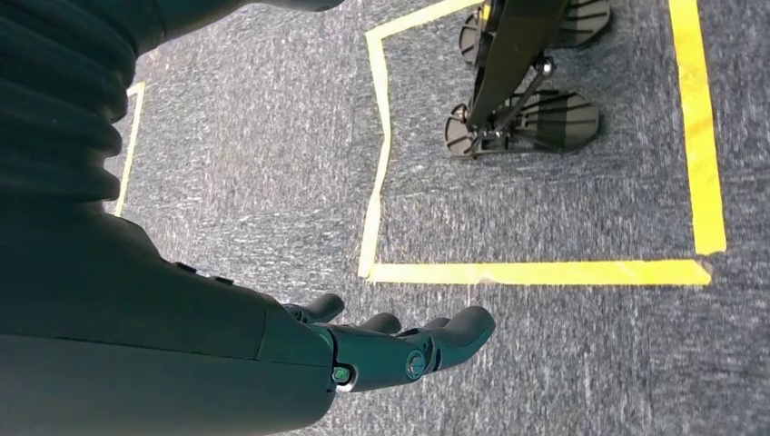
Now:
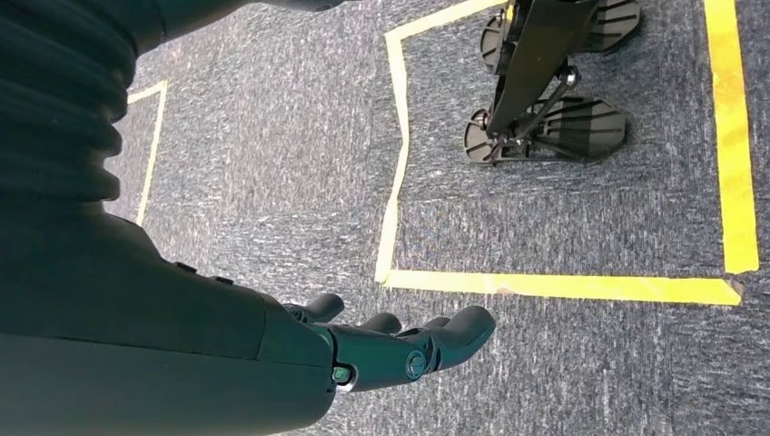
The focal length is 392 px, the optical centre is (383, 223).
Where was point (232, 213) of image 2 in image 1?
[213, 214]
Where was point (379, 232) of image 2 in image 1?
[361, 228]
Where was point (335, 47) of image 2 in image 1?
[316, 47]
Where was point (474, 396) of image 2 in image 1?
[459, 386]
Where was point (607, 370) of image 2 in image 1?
[587, 353]
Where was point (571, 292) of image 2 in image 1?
[551, 279]
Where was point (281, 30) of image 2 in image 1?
[261, 31]
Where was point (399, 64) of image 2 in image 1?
[380, 62]
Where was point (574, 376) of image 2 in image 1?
[556, 361]
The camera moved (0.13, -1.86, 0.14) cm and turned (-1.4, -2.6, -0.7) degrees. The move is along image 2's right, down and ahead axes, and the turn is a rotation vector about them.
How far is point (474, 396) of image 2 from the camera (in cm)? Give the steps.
In image 1: (459, 386)
Lens distortion: small
Without the rotation = (459, 386) rotated by (1.4, 2.6, 0.7) degrees = (475, 377)
Parallax in y = 377 − 396 = -19 px
Pixels from centre = 377 − 223 = 154 px
Depth = (focal length × move down − pixels from centre × move ahead) ÷ parallax = (392 × (-1.86) − 154 × 0.14) ÷ (-19) = (-729.12 − 21.56) ÷ (-19) = -750.68 ÷ (-19) = 39.5 cm
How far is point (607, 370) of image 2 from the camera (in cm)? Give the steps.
In image 1: (587, 353)
Lens distortion: small
Without the rotation = (587, 353) rotated by (1.4, 2.6, 0.7) degrees = (607, 348)
Parallax in y = 348 − 370 = -22 px
Pixels from centre = 348 − 223 = 125 px
Depth = (focal length × move down − pixels from centre × move ahead) ÷ parallax = (392 × (-1.86) − 125 × 0.14) ÷ (-22) = (-729.12 − 17.5) ÷ (-22) = -746.62 ÷ (-22) = 33.9 cm
